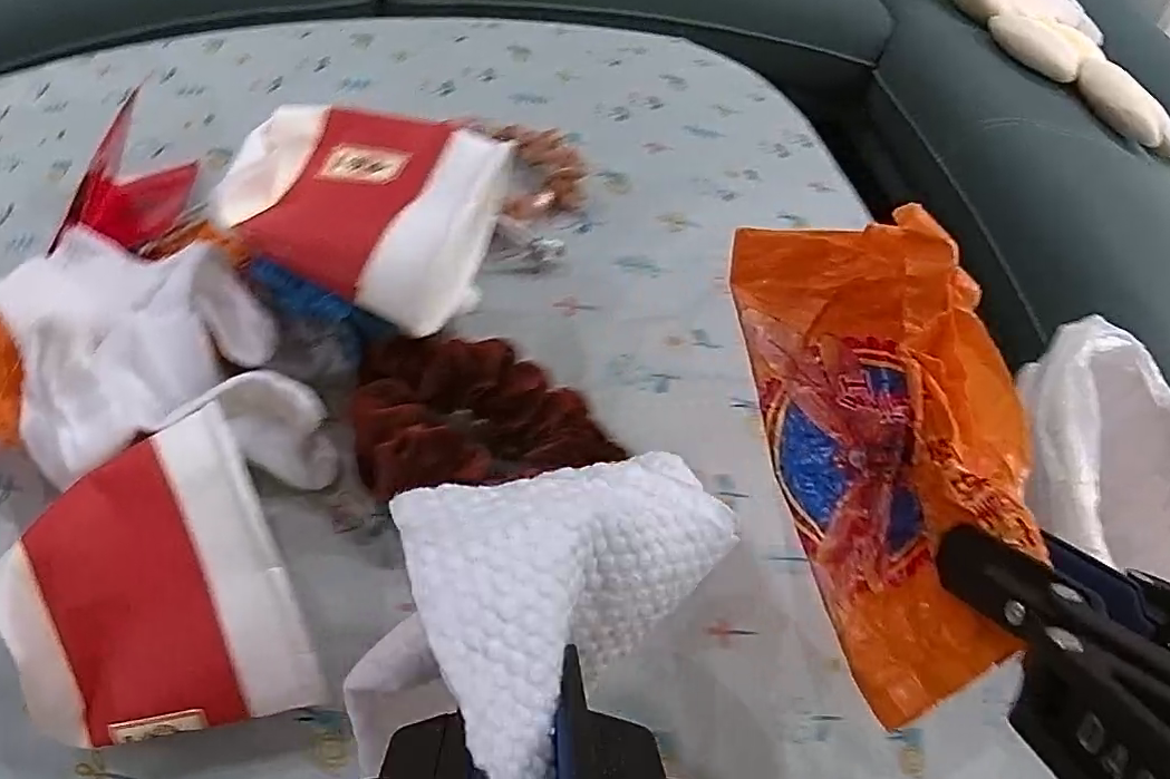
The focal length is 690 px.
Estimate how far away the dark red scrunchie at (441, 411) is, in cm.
21.7
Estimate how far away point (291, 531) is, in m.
0.211
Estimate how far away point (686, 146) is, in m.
0.335
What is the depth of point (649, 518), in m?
0.124
